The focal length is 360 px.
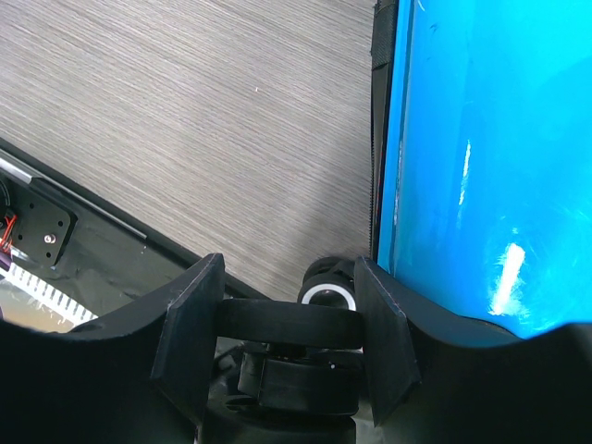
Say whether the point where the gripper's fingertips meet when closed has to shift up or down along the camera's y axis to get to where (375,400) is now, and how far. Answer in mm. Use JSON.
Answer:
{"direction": "down", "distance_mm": 38}

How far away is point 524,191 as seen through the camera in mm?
121

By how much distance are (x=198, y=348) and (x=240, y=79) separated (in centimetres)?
29.4

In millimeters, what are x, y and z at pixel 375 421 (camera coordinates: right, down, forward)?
(24, 62, 112)

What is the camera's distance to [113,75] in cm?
36.6

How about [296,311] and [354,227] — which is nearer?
[296,311]

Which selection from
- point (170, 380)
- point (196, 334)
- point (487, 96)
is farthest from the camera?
point (487, 96)

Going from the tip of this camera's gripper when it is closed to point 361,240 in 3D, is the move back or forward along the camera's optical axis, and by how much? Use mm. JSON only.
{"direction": "forward", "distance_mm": 189}

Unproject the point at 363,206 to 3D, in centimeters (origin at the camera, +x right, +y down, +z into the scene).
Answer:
(6.1, -1.4, 33.4)

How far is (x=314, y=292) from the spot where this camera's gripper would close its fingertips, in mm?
155

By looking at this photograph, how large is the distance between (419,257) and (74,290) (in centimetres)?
40.8

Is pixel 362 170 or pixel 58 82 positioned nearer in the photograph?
pixel 362 170

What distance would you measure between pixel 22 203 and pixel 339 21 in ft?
1.249

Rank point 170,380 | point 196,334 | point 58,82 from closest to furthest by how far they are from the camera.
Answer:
point 170,380, point 196,334, point 58,82

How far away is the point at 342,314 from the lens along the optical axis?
0.381 ft

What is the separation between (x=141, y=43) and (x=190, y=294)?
13.71 inches

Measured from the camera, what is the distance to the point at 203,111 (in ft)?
1.159

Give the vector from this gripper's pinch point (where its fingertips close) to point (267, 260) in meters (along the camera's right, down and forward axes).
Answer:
(-0.026, 0.020, 0.209)

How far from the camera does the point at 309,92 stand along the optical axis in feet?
1.087

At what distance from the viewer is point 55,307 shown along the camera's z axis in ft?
1.353

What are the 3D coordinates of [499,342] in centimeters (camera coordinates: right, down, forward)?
(3.6, 2.2, 6.4)

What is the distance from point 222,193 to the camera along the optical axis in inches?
14.14

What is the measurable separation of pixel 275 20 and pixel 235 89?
71mm

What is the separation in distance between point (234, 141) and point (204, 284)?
259 mm

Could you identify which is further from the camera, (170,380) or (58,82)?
(58,82)

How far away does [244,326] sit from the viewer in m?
0.112

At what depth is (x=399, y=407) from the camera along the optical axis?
0.284 ft
